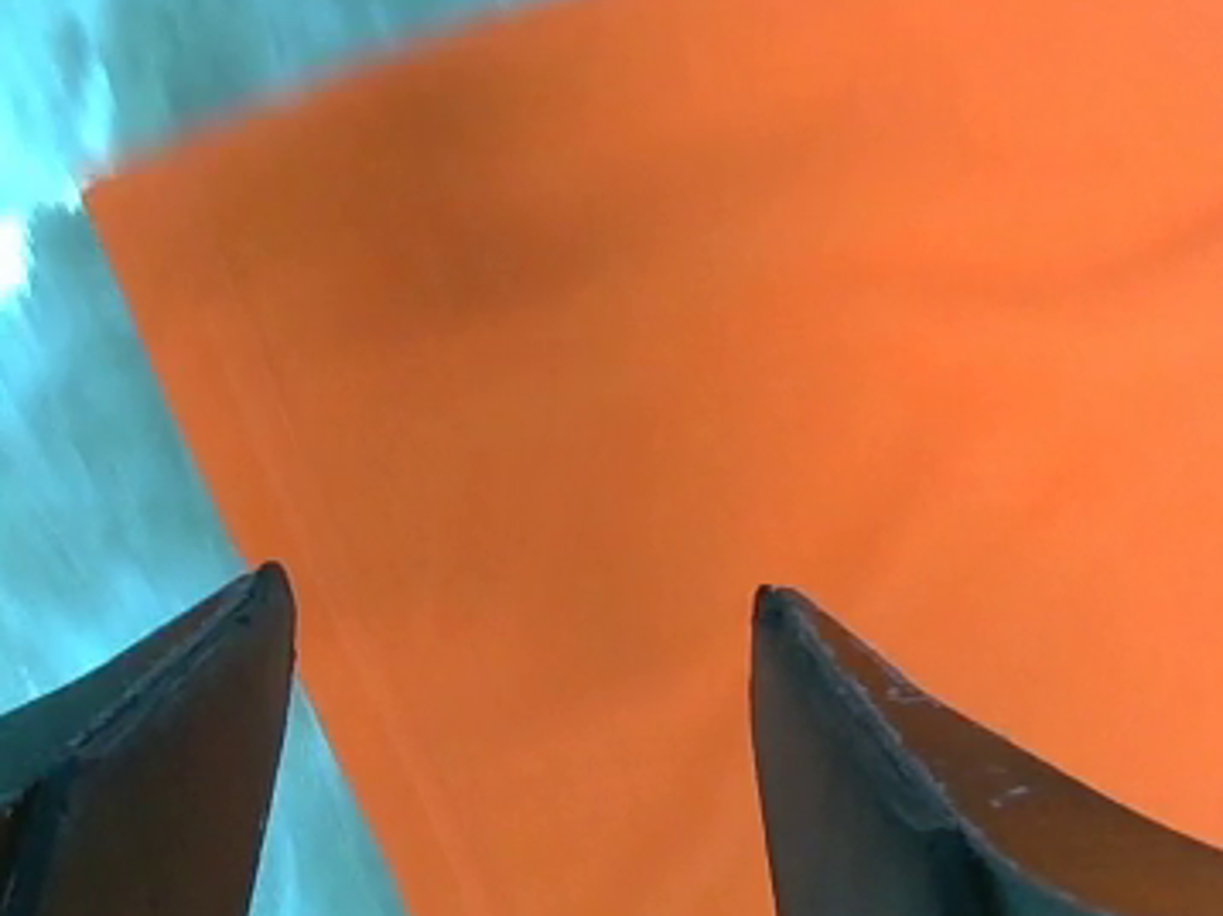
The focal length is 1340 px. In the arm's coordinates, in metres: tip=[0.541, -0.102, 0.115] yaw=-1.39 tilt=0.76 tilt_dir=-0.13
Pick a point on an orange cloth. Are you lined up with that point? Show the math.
Orange cloth: at (1101, 258)
Where the gripper would land, going straight down: (391, 464)
Error right in the picture ≈ 0.147 m
Error up in the picture ≈ 0.037 m
Picture right, in the arm's axes = (cos(yaw), sin(yaw)) = (cos(-1.39), sin(-1.39)) = (0.180, -0.984)
Picture up, in the arm's axes = (-sin(yaw), cos(yaw)) = (0.984, 0.180)
Move = error right × picture right + error up × picture up = 0.147 × (0.180, -0.984) + 0.037 × (0.984, 0.180) = (0.063, -0.138) m
Target = tip + move = (0.541, -0.102) + (0.063, -0.138) = (0.604, -0.240) m
Length of the move = √(0.063² + (-0.138)²) = 0.152 m
Lined up (within 0.02 m)? 0.152 ≥ 0.02, so no
